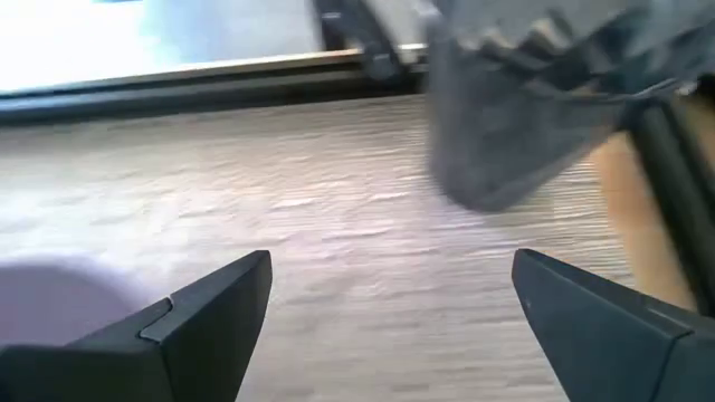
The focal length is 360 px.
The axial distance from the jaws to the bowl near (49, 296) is 71 millimetres.
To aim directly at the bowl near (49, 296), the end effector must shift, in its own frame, down.
